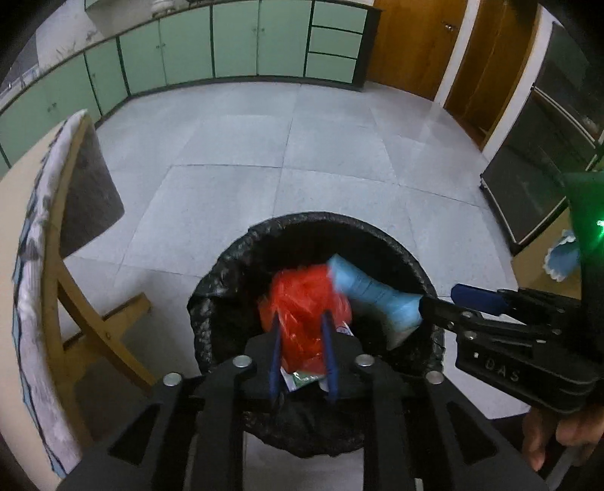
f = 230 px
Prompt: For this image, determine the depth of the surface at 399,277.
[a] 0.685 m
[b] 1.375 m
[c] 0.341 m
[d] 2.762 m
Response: c

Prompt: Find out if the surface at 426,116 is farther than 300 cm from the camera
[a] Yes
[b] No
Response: b

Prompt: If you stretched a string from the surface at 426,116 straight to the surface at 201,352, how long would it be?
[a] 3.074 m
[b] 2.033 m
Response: b

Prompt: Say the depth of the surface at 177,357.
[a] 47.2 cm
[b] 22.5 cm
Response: a

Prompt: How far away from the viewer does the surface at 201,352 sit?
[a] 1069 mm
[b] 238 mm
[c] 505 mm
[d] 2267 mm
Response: b

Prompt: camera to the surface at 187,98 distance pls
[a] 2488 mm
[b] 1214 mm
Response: b

